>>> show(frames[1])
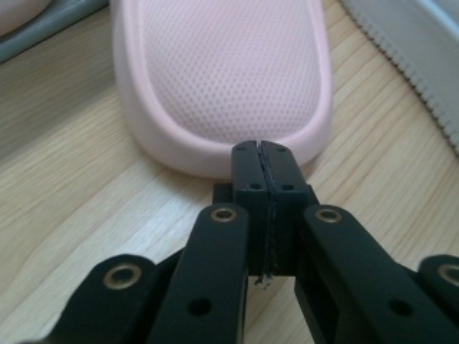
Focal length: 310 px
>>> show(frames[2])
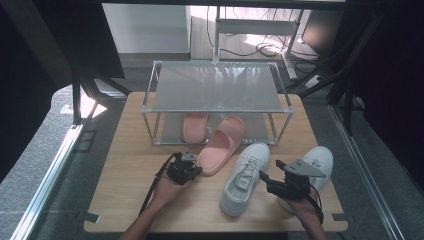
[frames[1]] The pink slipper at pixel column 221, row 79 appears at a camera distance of one hundred ten millimetres.
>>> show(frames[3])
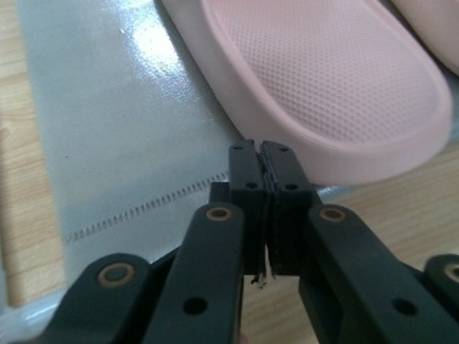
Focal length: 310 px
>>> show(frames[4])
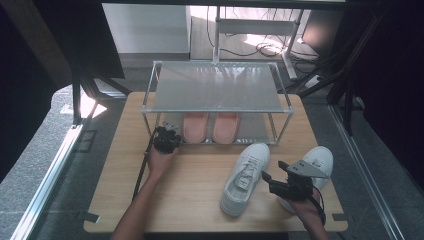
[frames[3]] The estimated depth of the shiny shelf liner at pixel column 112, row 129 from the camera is one hundred forty-nine millimetres.
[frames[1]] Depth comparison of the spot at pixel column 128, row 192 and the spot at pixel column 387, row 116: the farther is the spot at pixel column 387, row 116.
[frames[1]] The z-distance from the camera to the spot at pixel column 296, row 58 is one hundred ten millimetres.
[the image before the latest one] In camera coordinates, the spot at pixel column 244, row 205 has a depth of eighty millimetres.
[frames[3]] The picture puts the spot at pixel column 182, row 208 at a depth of one hundred twenty-nine millimetres.
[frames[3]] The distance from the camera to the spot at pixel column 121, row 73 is one hundred sixty-six millimetres.
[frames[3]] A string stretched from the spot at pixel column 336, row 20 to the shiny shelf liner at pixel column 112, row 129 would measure one hundred fifteen millimetres.
